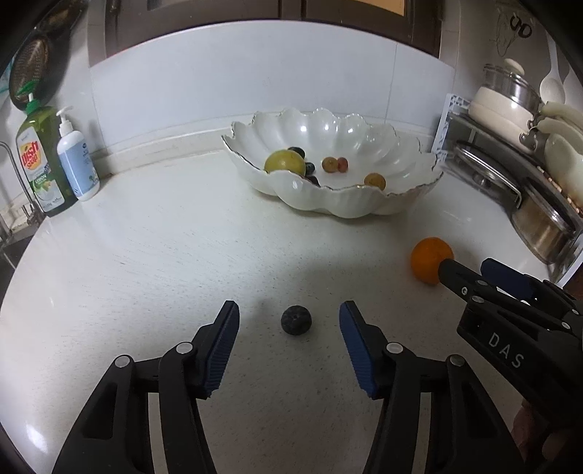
range to the small dark fruit located at <296, 320> (mm): 149
breadth of the small dark fruit located at <296, 320> (mm): 22
nearer item, the white scalloped bowl located at <401, 204> vs the orange located at <430, 257>: orange
camera-to-yellow-green fruit located at <285, 161> distance (mm): 233
spatial distance the small dark fruit located at <296, 320> to the yellow-green fruit located at <285, 161> (mm): 167
